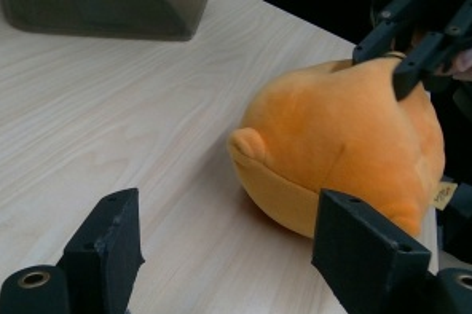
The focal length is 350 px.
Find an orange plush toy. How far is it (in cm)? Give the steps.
Pixel: (327, 136)
Endpoints: (228, 149), (442, 145)
Span in the image = sqrt((442 - 228)^2 + (149 - 145)^2) = 214 px
Physical span ≈ 12.1 cm
Depth = focal length * physical span / span in the image = 350 * 12.1 / 214 = 19.8 cm
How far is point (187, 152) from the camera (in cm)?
26.8
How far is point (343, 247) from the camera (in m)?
0.085
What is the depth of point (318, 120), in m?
0.185
